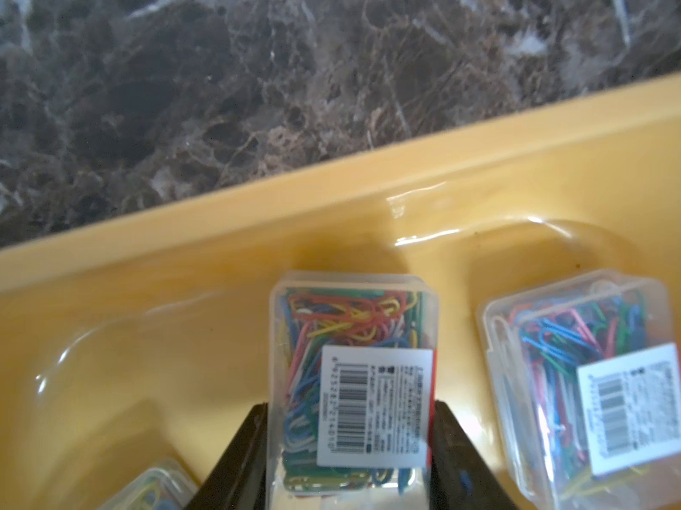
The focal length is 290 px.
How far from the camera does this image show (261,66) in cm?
10.5

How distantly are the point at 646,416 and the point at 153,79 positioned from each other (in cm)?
19.5

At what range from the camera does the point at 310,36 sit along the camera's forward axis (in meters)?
0.10

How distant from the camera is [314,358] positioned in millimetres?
79

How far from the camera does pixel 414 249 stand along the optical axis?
10.3cm

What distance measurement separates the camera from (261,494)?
81 mm

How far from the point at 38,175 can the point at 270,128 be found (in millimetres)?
86

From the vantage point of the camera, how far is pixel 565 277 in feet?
0.34

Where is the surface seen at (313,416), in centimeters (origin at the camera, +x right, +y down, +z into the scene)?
(-0.7, 4.1, 7.8)

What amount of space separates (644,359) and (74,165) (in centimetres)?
20.1

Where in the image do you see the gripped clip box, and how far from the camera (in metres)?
(352,353), 0.079 metres

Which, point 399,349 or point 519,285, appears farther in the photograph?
point 519,285

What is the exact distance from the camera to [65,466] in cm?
10.6

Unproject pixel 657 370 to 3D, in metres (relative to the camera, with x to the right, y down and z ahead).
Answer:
(0.097, 0.033, 0.085)

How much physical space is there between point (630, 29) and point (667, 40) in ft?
0.05

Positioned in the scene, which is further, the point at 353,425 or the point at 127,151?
the point at 127,151

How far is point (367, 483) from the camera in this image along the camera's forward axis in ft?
0.26

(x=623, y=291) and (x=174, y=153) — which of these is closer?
(x=623, y=291)
